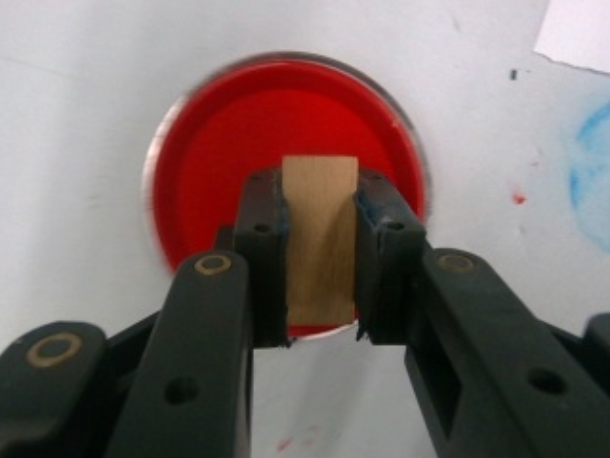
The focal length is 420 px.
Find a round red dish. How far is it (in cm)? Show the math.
Position in the image: (290, 104)
Edges: (147, 176), (406, 123)
Size in pixels = √((406 − 147)² + (176 − 123)²) = 264 px
True size ≈ 7.2 cm
Depth = focal length × true size ÷ size in pixels = 420 × 7.2 ÷ 264 = 11.5 cm
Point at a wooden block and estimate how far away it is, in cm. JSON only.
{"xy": [321, 176], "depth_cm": 8.9}
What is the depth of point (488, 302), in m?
0.065
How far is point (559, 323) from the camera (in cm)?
12.7
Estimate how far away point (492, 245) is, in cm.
12.4
